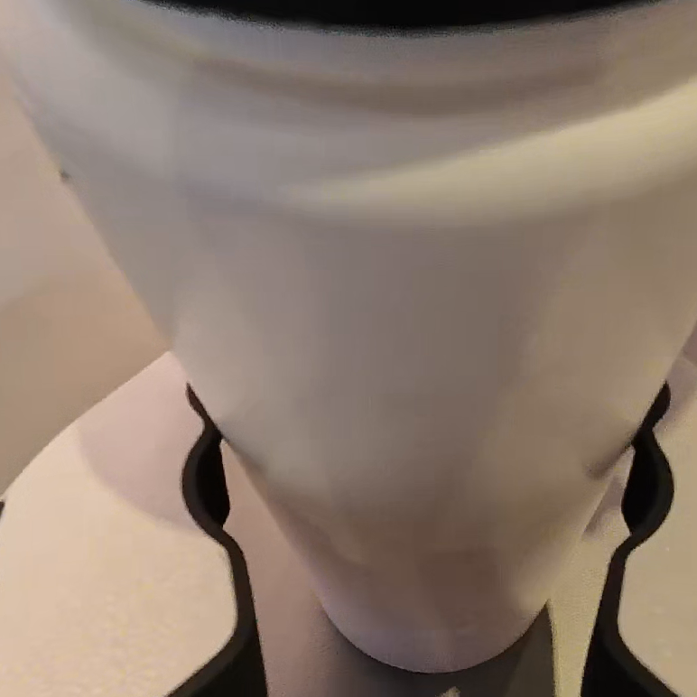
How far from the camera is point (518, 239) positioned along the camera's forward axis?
4.9 cm

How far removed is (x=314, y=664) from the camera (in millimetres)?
200

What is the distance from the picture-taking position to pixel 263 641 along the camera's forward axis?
0.20m

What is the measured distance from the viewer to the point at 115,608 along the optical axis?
0.252 ft

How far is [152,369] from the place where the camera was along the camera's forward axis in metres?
0.12
